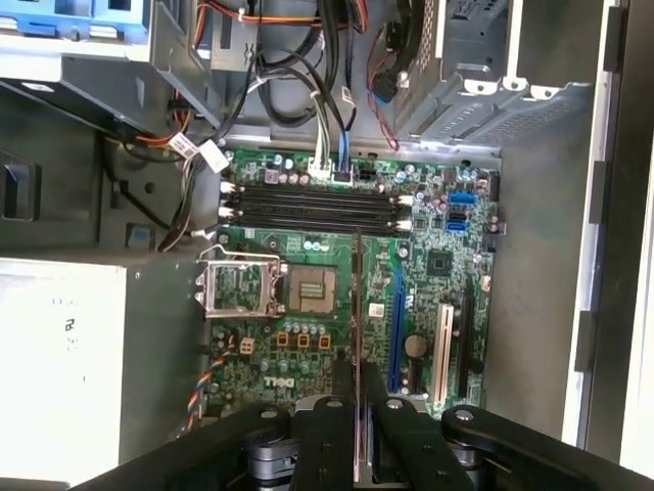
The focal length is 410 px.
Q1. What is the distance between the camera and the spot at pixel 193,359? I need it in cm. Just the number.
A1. 33.7

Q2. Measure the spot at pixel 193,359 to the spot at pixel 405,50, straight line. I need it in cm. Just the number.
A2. 28.8

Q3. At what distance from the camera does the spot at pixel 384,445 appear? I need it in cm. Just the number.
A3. 10.3

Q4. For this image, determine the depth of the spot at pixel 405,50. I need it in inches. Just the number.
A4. 10.8

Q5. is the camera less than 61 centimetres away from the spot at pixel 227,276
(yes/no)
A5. yes

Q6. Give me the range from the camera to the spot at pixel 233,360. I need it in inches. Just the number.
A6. 14.0

